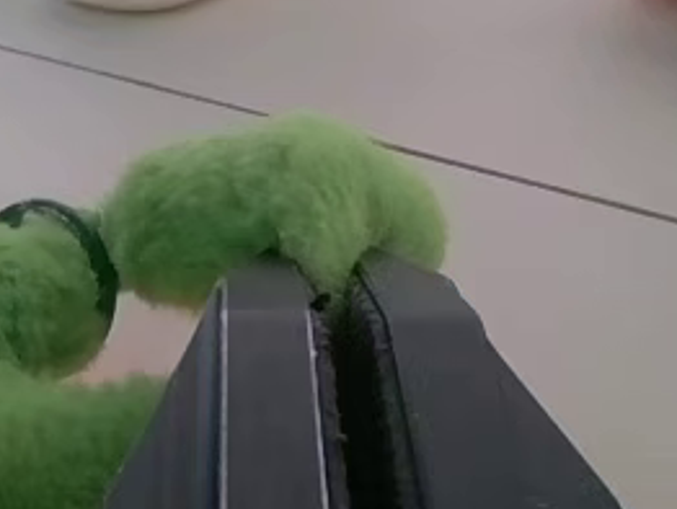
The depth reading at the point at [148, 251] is 11.1 centimeters.
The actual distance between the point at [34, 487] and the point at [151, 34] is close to 31.5 centimeters.
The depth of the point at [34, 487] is 8.9 centimeters.
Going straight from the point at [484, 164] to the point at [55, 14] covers 19.6 centimeters.
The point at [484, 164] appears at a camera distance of 30.7 centimeters.
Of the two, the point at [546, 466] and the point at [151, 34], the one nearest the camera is the point at [546, 466].
